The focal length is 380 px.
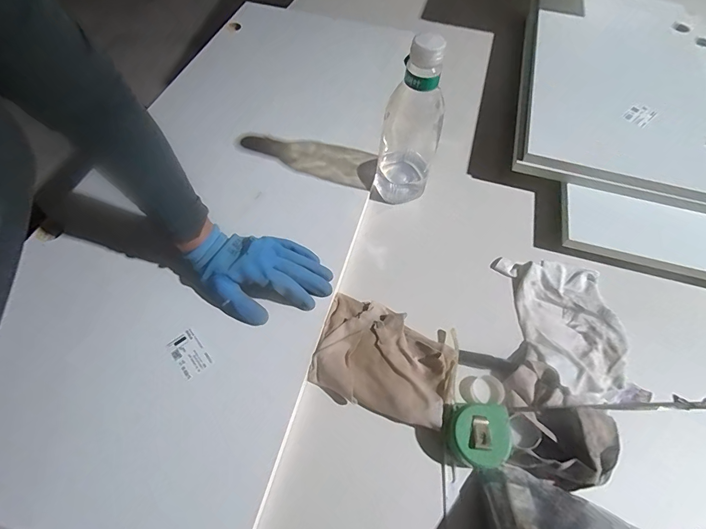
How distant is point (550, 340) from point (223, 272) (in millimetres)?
431

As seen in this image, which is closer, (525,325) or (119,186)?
(119,186)

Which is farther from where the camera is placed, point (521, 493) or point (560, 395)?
point (560, 395)

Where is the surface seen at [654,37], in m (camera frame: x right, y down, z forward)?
(0.699, -0.529, 0.872)

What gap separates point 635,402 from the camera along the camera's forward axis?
458mm

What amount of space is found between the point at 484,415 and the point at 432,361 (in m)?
0.082

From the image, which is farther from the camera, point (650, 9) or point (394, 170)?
point (650, 9)

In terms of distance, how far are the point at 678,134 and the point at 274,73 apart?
40.93 inches

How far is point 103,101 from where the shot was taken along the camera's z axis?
14.01 inches

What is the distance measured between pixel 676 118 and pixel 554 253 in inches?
27.31

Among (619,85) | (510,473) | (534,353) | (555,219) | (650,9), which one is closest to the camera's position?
(510,473)

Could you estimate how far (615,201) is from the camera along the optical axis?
0.623m

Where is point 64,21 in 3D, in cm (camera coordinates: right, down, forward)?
(-23.4, -19.8, 30.2)

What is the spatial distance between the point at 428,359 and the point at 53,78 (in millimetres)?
479

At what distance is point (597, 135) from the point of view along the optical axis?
1.102 metres

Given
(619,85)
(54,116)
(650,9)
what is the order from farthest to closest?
(619,85) → (650,9) → (54,116)

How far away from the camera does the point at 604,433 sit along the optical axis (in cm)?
40.6

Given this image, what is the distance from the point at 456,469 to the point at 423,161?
17.22 inches

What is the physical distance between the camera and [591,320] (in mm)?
518

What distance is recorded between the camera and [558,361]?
1.542ft

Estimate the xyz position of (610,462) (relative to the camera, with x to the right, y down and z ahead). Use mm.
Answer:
(272, 209, 402)

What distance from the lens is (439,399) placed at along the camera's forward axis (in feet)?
1.446

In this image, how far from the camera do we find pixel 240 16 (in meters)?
0.963
